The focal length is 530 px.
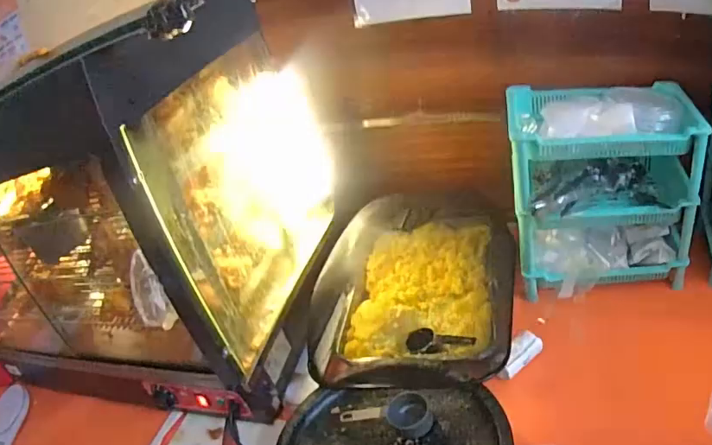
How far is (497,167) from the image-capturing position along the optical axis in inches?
42.43

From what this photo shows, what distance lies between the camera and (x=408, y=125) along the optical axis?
107.6 cm

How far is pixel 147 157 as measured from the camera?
62.1 centimetres

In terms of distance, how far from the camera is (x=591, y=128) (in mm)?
735

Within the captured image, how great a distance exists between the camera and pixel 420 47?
95.0 centimetres

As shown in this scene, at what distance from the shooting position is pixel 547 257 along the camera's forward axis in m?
0.883

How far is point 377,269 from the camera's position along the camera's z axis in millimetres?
1042

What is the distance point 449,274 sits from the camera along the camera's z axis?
3.187 feet

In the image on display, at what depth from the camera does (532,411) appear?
0.781 m
